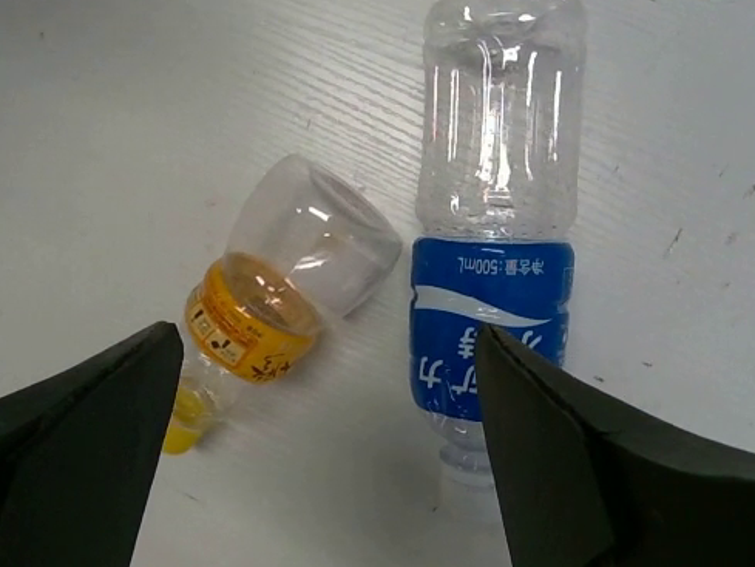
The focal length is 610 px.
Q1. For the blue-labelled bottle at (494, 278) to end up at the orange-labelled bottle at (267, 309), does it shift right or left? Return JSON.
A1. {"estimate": "left"}

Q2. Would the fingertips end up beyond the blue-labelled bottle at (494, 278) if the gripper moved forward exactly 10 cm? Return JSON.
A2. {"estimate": true}

